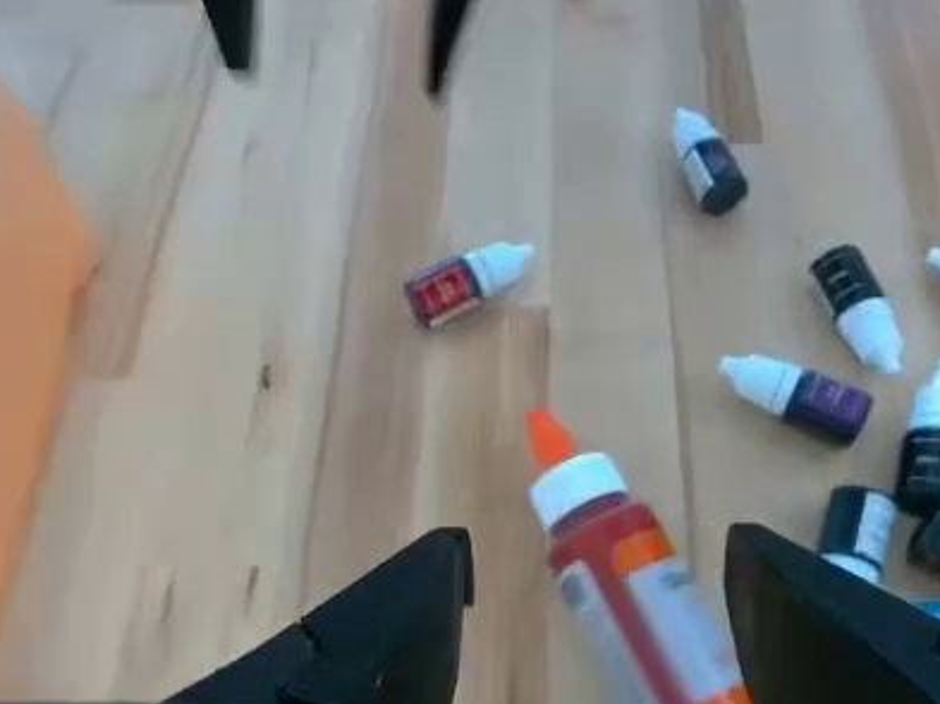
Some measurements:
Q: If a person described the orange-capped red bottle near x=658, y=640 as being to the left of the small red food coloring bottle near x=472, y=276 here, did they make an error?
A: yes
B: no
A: A
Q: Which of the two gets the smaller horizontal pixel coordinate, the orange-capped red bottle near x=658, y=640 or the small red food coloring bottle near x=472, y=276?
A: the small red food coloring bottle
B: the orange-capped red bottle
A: A
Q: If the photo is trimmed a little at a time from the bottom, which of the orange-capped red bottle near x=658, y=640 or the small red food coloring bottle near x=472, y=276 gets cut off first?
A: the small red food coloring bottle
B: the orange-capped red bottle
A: B
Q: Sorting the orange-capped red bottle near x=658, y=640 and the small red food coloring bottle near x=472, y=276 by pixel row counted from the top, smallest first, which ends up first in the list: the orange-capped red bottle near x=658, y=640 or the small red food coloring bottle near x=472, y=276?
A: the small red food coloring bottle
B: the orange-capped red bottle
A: A
